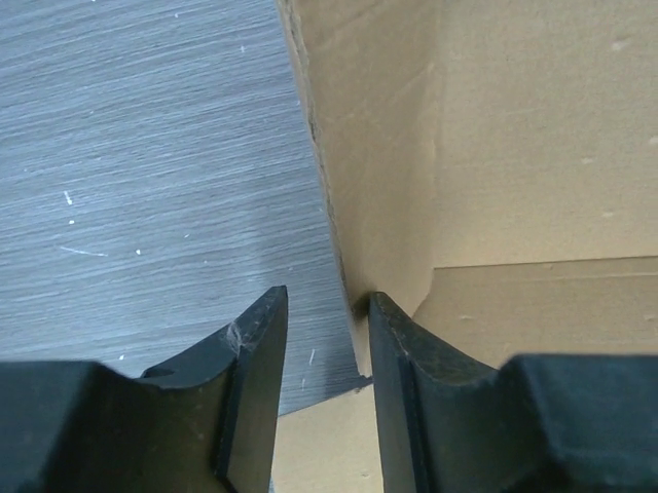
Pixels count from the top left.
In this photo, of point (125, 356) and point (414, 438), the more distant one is point (125, 356).
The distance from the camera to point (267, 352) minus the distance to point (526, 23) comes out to -4.9 inches.
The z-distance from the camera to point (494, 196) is 9.8 inches.
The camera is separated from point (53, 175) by 11.2 inches.
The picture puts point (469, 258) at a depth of 10.0 inches.
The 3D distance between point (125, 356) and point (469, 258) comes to 9.3 inches.
